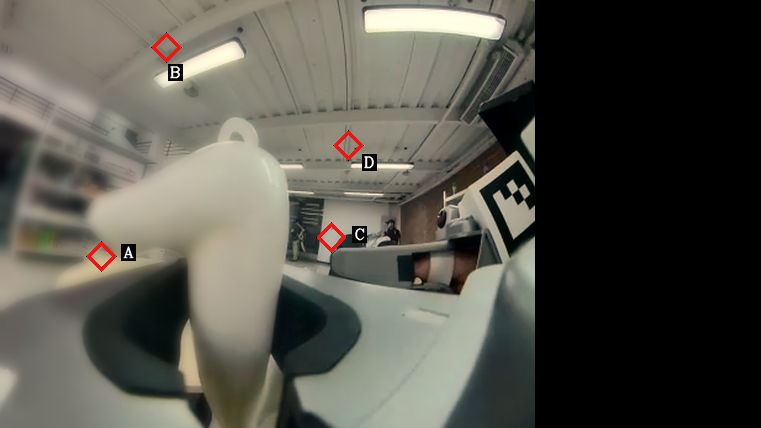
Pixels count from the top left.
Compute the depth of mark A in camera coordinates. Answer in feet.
~6 feet
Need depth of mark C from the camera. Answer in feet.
~22 feet
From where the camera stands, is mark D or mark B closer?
mark B
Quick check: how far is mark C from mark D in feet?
~13 feet
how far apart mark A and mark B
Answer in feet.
~9 feet
